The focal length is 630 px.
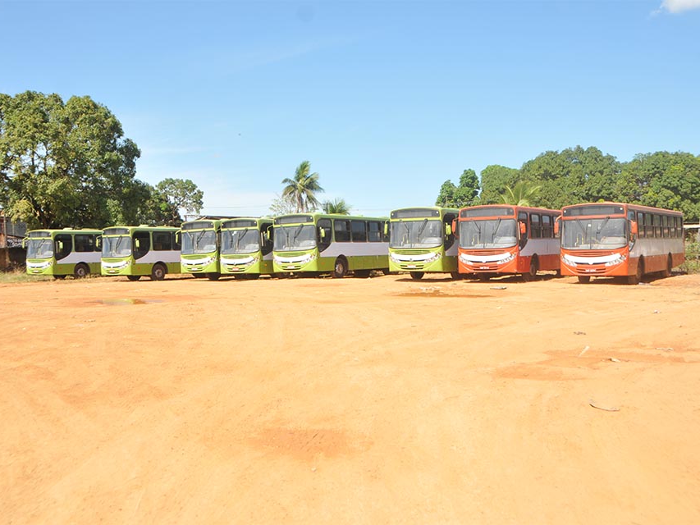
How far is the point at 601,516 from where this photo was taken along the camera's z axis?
3806mm

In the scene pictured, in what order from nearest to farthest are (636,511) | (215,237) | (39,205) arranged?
1. (636,511)
2. (215,237)
3. (39,205)

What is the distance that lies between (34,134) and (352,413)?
3334 centimetres

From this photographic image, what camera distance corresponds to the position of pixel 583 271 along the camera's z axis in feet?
68.0

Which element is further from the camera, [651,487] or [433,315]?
[433,315]

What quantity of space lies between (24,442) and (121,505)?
66.6 inches

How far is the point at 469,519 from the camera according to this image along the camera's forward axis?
12.5 feet

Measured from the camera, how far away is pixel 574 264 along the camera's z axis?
21040 millimetres

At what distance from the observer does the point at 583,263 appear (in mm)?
20755

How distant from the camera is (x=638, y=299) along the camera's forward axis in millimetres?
15567

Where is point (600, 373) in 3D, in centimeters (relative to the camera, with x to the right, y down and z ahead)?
(287, 128, 720)

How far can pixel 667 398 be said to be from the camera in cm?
611

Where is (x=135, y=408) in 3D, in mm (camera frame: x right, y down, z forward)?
(-2094, 1424, 6201)

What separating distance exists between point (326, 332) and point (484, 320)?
10.4 ft

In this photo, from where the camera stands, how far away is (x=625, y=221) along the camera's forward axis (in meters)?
20.2

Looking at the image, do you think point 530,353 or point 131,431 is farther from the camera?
point 530,353

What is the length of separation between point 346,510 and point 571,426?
7.77 ft

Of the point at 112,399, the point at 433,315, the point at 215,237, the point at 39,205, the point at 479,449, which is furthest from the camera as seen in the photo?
the point at 39,205

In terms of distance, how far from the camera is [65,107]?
36447 millimetres

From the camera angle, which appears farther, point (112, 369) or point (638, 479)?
point (112, 369)

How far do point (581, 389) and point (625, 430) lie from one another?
4.30 feet

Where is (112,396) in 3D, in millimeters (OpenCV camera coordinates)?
(-2472, 1394, 6593)

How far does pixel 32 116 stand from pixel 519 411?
34684 mm
